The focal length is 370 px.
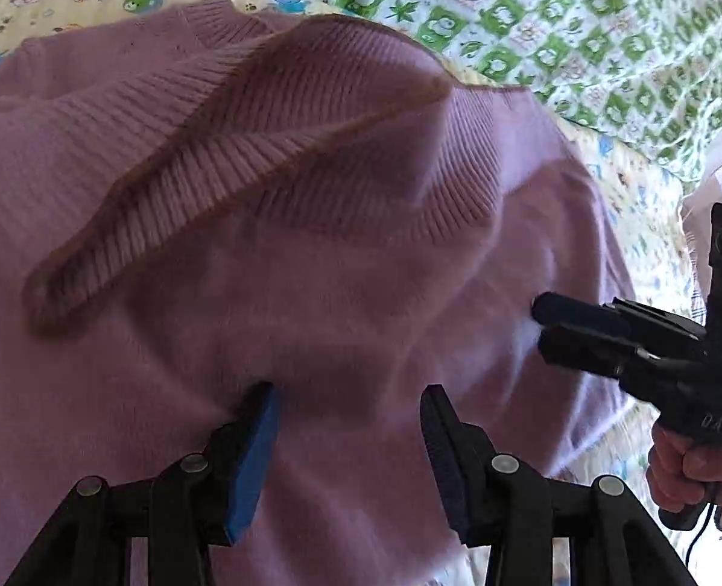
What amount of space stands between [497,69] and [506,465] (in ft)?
1.307

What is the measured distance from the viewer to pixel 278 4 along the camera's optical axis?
0.691 ft

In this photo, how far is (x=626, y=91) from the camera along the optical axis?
353 millimetres

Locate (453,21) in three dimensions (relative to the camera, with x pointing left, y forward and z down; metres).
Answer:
(-0.089, 0.273, -0.254)

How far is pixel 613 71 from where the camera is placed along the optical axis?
0.325m

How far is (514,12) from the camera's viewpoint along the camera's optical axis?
262 millimetres

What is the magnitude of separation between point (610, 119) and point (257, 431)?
56.8 centimetres

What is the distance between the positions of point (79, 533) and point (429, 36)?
1.304 ft

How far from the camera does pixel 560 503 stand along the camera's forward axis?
6.3cm

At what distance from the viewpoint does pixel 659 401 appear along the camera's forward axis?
134 mm

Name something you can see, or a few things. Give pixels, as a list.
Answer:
- folded mauve knitted sweater (250,228)

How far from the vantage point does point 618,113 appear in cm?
38.8

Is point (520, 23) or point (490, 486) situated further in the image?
point (520, 23)

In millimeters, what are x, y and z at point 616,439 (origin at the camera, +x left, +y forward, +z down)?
(-227, 253, 128)

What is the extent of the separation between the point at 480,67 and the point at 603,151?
0.247m

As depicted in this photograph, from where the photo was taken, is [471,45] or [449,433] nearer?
[449,433]

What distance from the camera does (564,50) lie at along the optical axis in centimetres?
30.5
